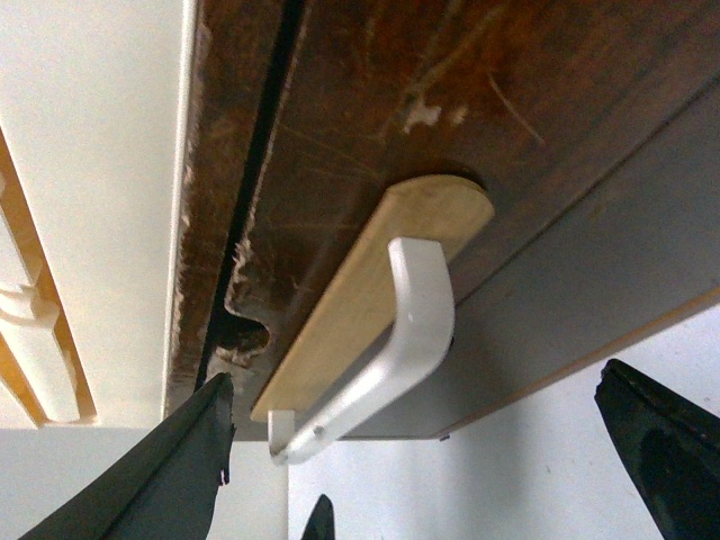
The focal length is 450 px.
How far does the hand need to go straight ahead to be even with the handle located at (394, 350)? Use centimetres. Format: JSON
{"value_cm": 1.0}
